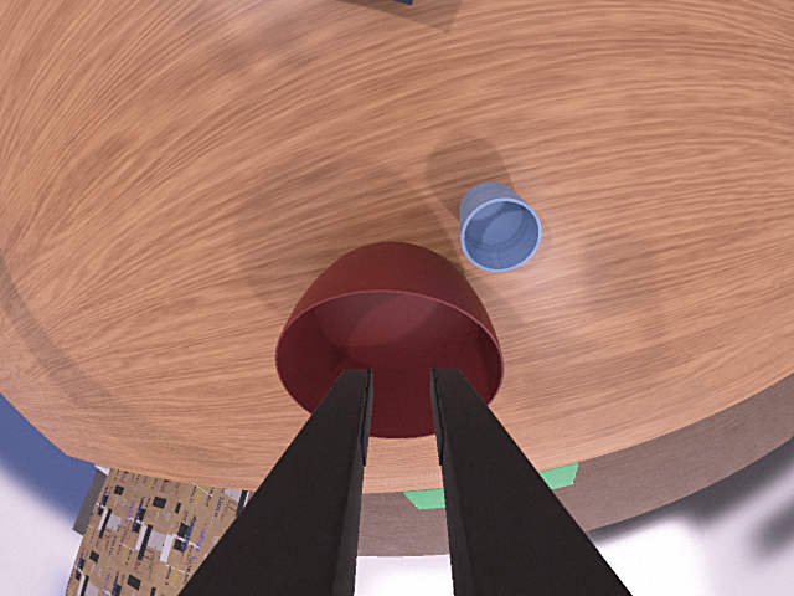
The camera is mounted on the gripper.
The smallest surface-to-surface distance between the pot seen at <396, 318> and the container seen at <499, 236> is 1 cm.
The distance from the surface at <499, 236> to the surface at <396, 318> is 8 cm.
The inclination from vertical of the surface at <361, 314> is 90 deg.
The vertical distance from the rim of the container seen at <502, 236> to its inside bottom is 2 cm.
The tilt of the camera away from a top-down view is 38 deg.
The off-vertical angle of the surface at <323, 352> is 14 deg.
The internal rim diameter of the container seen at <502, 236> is 4 cm.
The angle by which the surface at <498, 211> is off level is 0 deg.
